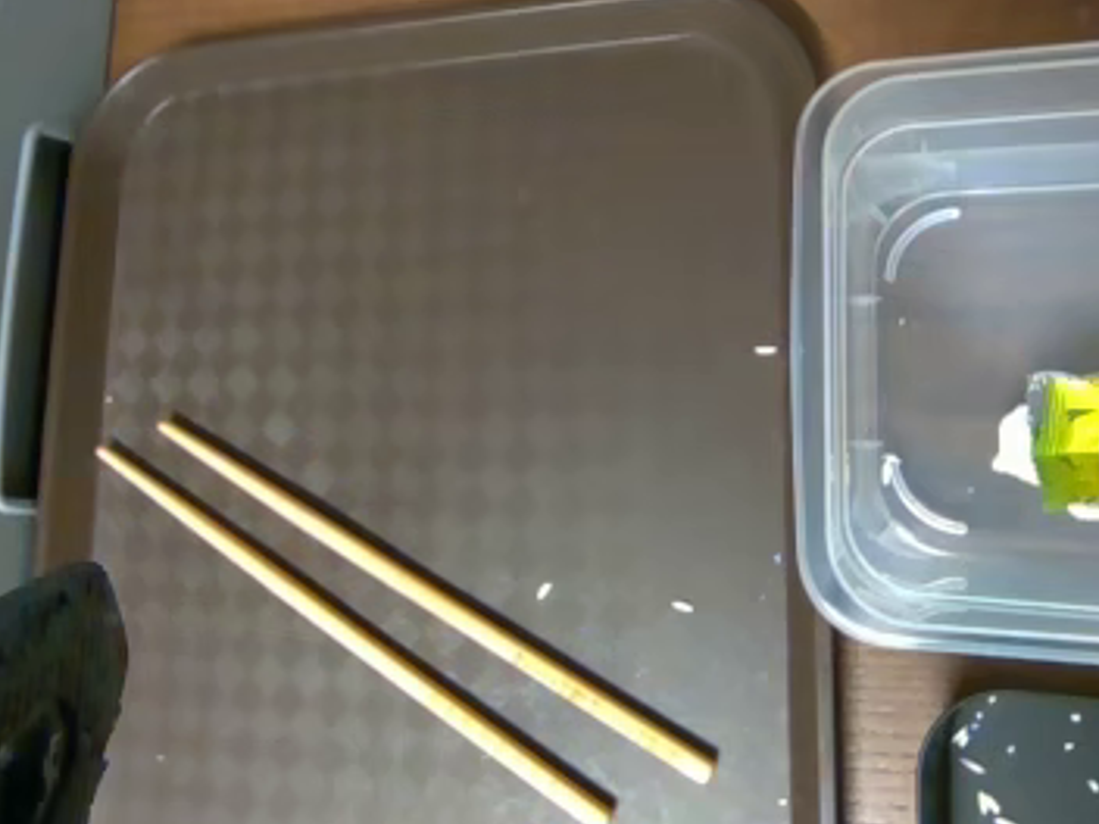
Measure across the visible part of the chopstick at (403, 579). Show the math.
Real size ~ 24.1 cm
Edge pixels: (161, 427), (711, 773)
Apparent size = sqrt((711 - 161)**2 + (773 - 427)**2) = 650 px
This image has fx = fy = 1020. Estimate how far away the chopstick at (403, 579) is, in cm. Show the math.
Distance from the camera = focal length * real size / apparent size = 1020 * 24.1 / 650 = 37.8 cm
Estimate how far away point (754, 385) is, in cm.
33.5
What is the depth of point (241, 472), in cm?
38.3
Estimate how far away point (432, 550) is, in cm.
35.8
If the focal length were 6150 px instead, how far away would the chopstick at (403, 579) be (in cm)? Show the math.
Distance from the camera = focal length * real size / apparent size = 6150 * 24.1 / 650 = 228.0 cm
